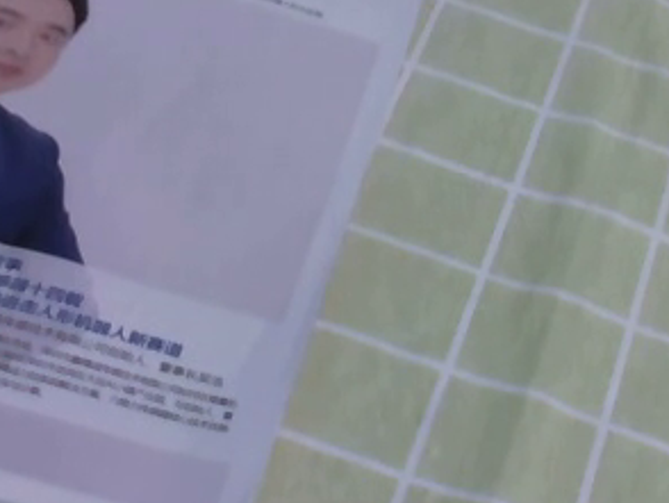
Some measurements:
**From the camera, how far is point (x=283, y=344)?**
~0.384 m

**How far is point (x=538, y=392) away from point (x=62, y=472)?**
~0.132 m

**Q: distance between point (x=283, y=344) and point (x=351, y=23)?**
~0.140 m

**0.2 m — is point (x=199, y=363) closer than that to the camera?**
No

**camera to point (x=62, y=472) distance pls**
~0.348 m

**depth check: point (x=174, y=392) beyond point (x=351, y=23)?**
No

